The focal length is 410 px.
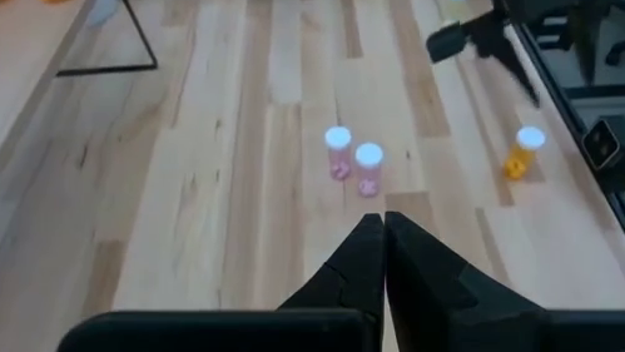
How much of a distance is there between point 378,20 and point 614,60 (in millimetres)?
1651

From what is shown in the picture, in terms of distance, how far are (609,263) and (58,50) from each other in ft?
1.778

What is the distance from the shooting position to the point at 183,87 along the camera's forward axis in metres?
0.551

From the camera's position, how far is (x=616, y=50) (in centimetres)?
170.5

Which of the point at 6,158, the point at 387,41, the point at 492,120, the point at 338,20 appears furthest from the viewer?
the point at 338,20

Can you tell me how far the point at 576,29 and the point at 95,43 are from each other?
63.0cm

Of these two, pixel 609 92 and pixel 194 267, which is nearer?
pixel 194 267

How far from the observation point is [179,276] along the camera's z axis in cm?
39.6

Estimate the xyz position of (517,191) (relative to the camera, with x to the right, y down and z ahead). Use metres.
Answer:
(0.219, 0.016, 0.416)

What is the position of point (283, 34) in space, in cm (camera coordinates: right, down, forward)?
(-4.2, -21.2, 60.3)

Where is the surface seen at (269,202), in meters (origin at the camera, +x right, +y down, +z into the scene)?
(-0.044, 0.027, 0.435)

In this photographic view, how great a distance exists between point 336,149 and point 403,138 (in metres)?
0.112

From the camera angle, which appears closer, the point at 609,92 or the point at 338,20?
the point at 338,20

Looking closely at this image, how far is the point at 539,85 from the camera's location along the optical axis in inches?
19.82

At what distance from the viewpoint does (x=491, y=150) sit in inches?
17.66

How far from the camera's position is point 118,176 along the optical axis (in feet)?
1.550

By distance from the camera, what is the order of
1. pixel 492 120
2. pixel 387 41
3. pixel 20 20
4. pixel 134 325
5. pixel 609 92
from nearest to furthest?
pixel 134 325 < pixel 20 20 < pixel 492 120 < pixel 387 41 < pixel 609 92

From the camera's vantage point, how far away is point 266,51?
58.2cm

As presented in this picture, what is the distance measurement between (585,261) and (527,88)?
0.173 metres

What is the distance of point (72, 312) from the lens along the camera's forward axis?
0.384m

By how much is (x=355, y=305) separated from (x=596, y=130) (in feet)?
1.514

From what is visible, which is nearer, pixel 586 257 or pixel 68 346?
pixel 68 346

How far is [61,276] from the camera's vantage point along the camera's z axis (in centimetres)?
40.6
